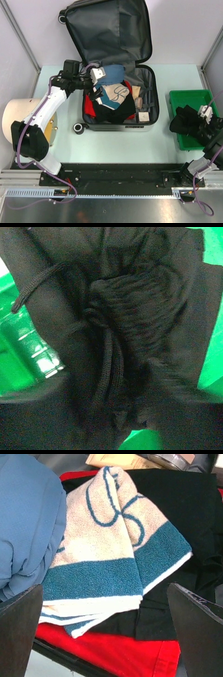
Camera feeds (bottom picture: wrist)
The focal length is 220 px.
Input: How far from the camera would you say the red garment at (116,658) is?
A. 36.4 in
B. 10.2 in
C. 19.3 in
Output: B. 10.2 in
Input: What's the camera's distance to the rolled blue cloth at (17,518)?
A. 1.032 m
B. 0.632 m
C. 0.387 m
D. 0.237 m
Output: D. 0.237 m
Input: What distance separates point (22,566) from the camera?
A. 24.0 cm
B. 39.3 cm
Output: A. 24.0 cm
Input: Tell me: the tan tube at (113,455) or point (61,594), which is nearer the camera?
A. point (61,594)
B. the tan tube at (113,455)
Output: A. point (61,594)
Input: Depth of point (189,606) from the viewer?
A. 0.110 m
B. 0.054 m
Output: A. 0.110 m
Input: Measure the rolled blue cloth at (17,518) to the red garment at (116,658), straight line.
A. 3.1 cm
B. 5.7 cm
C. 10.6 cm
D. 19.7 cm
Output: D. 19.7 cm
